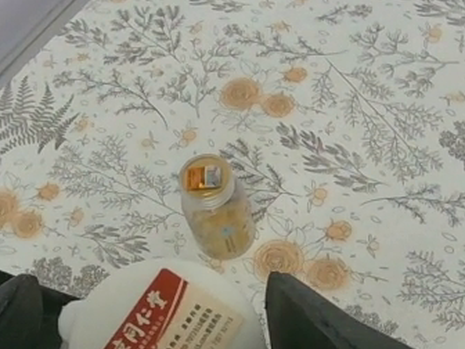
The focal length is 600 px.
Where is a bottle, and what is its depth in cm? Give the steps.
Pixel: (216, 204)
Endpoints: (188, 220), (245, 193)
Size in pixels = sqrt((245 - 188)^2 + (220 - 193)^2) = 63 px
Actual size: about 4.8 cm
Distance from the camera = focal length * actual size / size in pixels = 600 * 4.8 / 63 = 45.7 cm
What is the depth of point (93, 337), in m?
0.124
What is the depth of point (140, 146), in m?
0.586
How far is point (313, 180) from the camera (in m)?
0.519
